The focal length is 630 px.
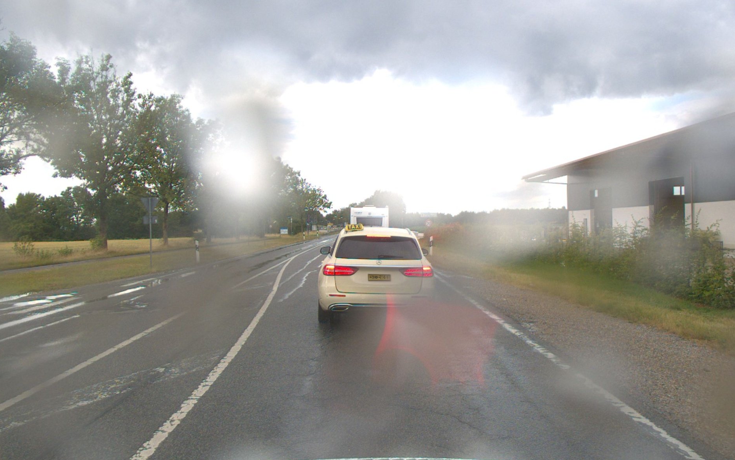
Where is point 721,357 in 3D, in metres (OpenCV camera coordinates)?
(4.66, 1.60, 8.28)

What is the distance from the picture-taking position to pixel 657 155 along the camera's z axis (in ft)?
152

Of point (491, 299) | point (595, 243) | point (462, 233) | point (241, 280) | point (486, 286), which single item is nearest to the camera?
point (491, 299)

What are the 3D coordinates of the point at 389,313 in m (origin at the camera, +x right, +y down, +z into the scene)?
(0.31, 1.14, 9.06)

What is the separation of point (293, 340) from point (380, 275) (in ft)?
5.00

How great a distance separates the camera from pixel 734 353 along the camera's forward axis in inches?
336

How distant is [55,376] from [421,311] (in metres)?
4.68

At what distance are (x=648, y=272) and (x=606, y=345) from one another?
10033mm

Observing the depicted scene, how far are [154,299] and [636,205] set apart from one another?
5140 cm

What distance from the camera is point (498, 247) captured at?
1437 inches

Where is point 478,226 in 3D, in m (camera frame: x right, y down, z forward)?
(7.86, -0.24, 44.77)

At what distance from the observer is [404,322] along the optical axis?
31.2ft

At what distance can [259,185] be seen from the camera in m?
74.3

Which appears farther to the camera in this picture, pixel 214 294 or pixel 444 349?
pixel 214 294

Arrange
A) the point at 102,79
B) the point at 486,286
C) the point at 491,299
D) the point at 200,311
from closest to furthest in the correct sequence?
the point at 200,311 < the point at 491,299 < the point at 486,286 < the point at 102,79

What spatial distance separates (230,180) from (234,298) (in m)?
59.1

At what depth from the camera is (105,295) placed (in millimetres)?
15411

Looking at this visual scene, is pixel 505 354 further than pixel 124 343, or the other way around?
pixel 124 343

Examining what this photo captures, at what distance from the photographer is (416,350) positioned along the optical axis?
870 cm

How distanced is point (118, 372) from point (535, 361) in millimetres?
4586

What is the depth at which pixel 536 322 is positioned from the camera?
10625mm

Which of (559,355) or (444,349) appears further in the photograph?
(444,349)

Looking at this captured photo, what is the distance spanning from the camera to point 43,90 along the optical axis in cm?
2842
